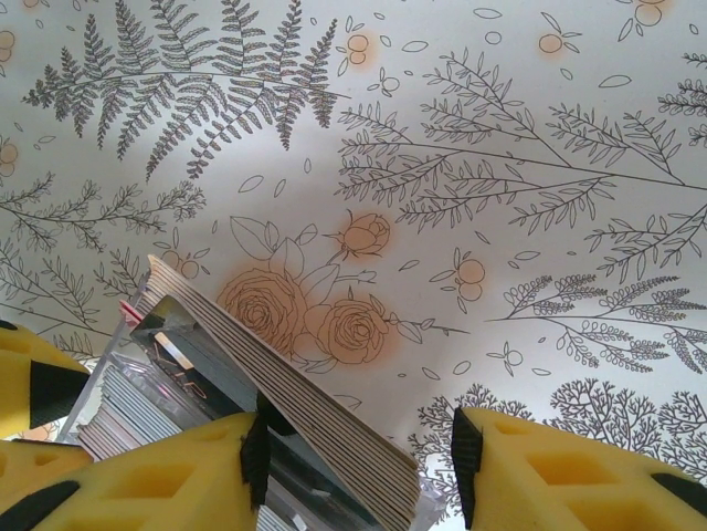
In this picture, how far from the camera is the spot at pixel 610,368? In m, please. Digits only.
0.159
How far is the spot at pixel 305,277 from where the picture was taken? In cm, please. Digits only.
18.1
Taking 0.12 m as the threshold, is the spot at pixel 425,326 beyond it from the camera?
yes
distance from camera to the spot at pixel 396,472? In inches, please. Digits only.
3.5
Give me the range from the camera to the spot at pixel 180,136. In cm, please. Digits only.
19.6
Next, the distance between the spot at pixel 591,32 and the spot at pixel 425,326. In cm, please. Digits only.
13.5
